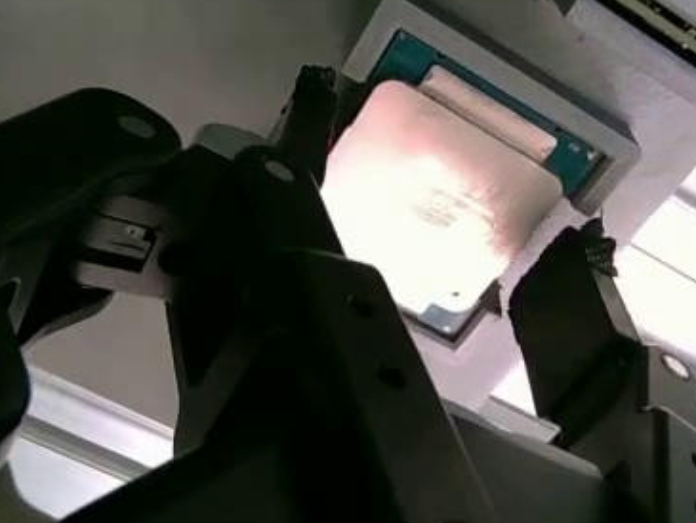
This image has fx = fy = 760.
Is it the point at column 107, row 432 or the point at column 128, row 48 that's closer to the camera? The point at column 128, row 48
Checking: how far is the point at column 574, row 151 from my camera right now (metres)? 0.144 m
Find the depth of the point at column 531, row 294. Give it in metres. 0.145 m
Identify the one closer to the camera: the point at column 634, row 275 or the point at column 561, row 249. The point at column 561, row 249
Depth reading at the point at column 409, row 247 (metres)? 0.157 m
